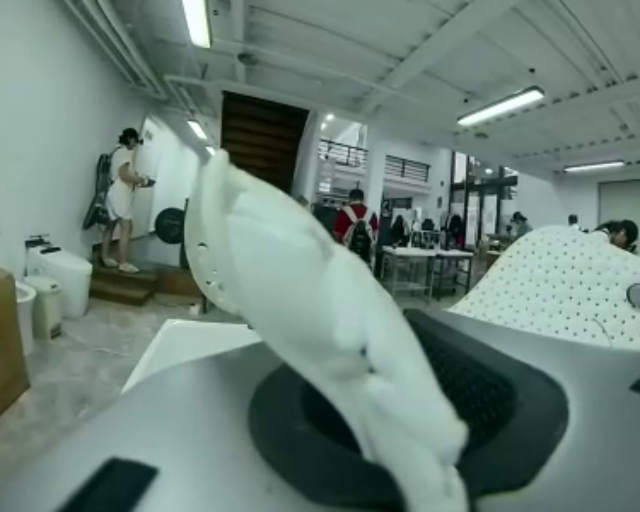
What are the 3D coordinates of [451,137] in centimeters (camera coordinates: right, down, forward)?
(206.7, -186.9, 344.5)

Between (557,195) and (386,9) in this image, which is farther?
(557,195)

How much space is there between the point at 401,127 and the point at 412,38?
5.797ft

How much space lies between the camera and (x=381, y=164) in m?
3.416

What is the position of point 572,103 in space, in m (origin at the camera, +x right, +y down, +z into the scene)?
(2.824, -1.623, 1.654)

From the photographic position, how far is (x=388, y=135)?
3419 millimetres

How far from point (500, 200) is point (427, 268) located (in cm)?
193.6

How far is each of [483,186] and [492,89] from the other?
2277 mm

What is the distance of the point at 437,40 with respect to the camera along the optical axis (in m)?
1.473

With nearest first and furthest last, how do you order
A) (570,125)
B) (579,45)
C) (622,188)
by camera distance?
1. (579,45)
2. (570,125)
3. (622,188)

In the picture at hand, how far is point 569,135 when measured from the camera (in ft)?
8.203

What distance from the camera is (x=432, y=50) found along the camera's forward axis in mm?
1581

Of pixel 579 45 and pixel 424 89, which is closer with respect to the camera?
pixel 579 45

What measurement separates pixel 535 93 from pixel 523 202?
358.7 cm

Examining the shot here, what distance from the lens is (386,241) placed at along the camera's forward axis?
407.4 centimetres

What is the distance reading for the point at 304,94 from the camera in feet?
9.970

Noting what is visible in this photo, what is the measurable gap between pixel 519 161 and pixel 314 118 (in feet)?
12.443

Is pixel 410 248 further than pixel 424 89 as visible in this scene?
Yes

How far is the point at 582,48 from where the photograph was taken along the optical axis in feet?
3.068

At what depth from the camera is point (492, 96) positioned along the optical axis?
2189 millimetres

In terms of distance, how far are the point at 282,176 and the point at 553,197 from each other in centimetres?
550.8

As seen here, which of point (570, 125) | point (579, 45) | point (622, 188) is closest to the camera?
point (579, 45)

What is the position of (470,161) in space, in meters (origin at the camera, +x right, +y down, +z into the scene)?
(2.685, -1.650, 3.889)
